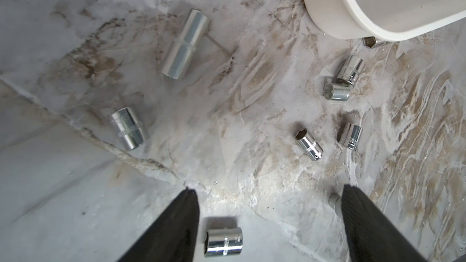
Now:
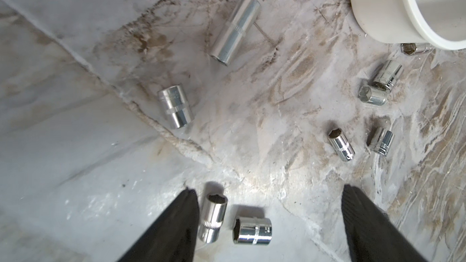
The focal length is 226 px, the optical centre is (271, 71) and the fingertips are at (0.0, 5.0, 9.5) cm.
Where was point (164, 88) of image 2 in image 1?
[115, 111]
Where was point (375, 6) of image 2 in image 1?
[323, 6]
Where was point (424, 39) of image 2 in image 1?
[371, 34]
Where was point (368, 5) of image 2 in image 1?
[318, 6]
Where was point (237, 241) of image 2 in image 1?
[206, 254]
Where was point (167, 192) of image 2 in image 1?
[130, 215]
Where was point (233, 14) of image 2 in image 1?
[180, 29]
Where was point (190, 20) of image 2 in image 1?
[137, 40]
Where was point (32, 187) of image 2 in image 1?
out of view
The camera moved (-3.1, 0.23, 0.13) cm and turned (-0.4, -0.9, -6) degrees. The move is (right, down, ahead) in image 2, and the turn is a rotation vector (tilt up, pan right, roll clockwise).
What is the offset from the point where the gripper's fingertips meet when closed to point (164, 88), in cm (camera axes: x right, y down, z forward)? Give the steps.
Match in image 1: (115, 111)
Lens distortion: small
Without the rotation = (115, 111) rotated by (0.4, 0.9, 6) degrees = (117, 93)
Parallax in x = 117 − 164 = -47 px
Pixels from centre = 117 − 271 = -154 px
Depth = (focal length × move right − pixels from centre × move ahead) / parallax = (226 × (-3.1) − (-154) × 0.13) / (-47) = (-700.6 − (-20.02)) / (-47) = -680.58 / (-47) = 14.5 cm
Right of the camera = (x − centre x) × depth / focal length = (164 − 271) × 14.5 / 226 = -6.9 cm
Down from the camera = (y − centre y) × depth / focal length = (88 − 71) × 14.5 / 226 = 1.1 cm
From the fingertips = (right, down, depth) − fingertips = (-6.9, 1.1, 14.5) − (0.0, 5.0, 9.5) = (-6.9, -3.9, 5.0) cm
Between the fingers? no
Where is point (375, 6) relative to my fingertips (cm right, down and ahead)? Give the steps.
Match in image 1: (323, 6)
Lens distortion: small
Without the rotation = (323, 6) rotated by (0.4, 0.9, 6) degrees = (333, 10)
Parallax in x = 333 − 375 = -42 px
Pixels from centre = 333 − 271 = 62 px
Depth = (focal length × move right − pixels from centre × move ahead) / parallax = (226 × (-3.1) − 62 × 0.13) / (-42) = (-700.6 − 8.06) / (-42) = -708.66 / (-42) = 16.9 cm
Right of the camera ≈ 7.8 cm
Down from the camera ≈ -4.6 cm
From the fingertips = (right, down, depth) − fingertips = (7.8, -4.6, 16.9) − (0.0, 5.0, 9.5) = (7.8, -9.6, 7.4) cm
Between the fingers? no
